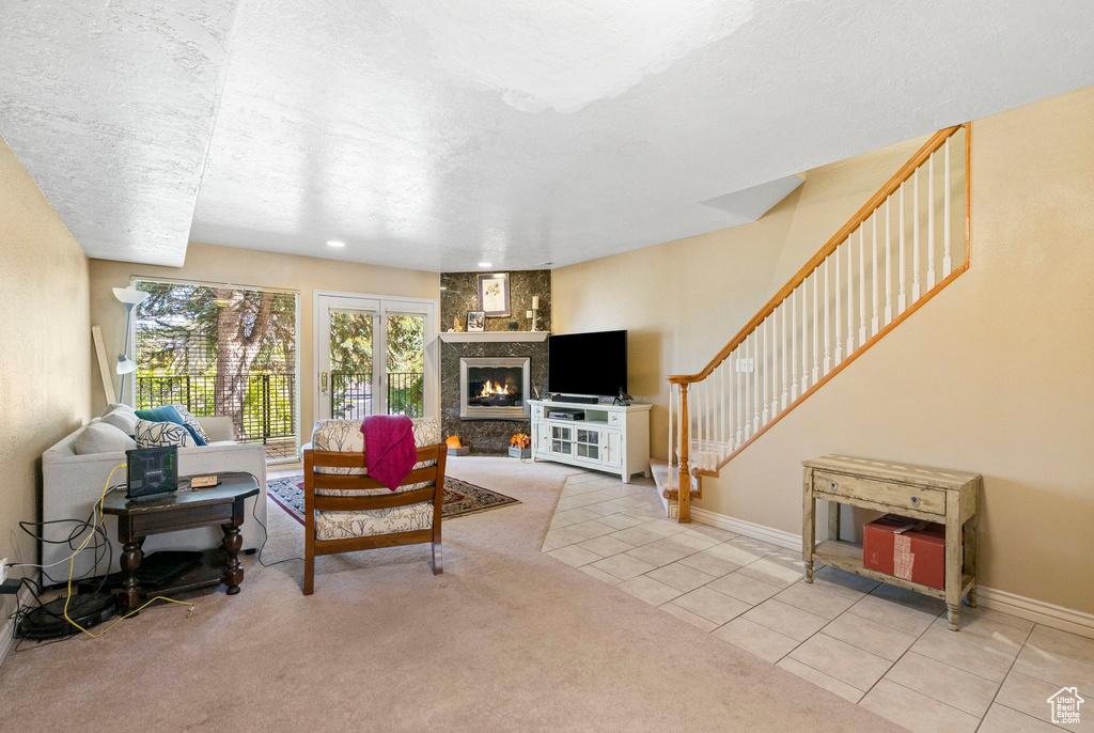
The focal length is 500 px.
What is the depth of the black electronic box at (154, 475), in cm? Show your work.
Edges: (126, 471), (178, 471)
Physical span ≈ 26.9 cm
Span in pixels = 178 - 126 = 52 px
Distance = focal length · physical span / span in pixels = 500 · 26.9 / 52 = 258.7 cm
